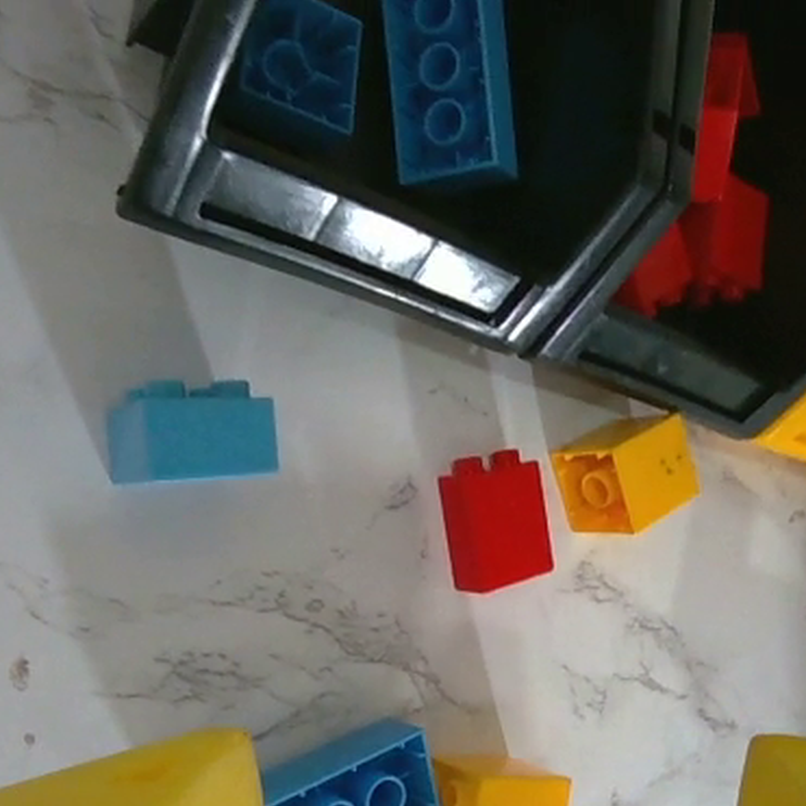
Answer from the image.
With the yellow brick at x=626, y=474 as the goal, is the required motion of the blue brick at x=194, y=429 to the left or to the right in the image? right
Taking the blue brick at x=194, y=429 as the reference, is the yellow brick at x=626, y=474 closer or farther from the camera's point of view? farther
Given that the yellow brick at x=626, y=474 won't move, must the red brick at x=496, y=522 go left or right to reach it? right
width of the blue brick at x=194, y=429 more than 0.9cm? Yes
